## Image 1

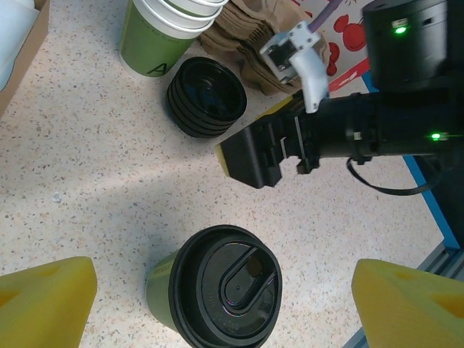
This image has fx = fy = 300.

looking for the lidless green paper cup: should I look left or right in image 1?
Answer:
left
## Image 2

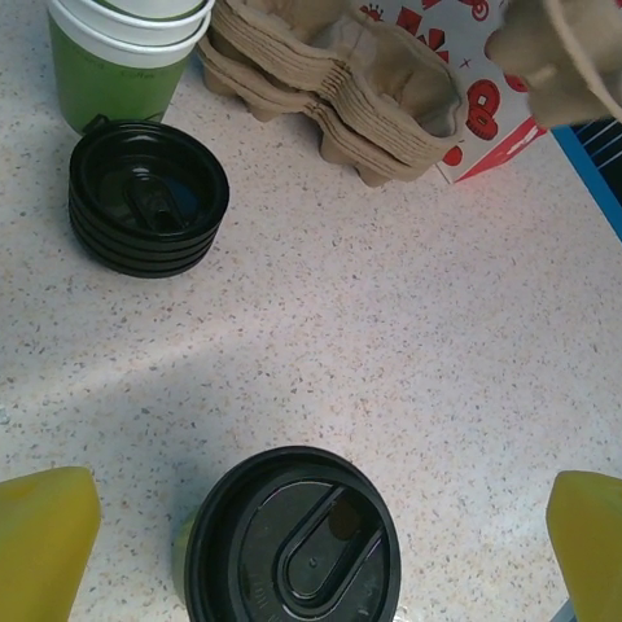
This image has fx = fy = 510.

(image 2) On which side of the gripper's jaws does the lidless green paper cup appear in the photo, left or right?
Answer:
left
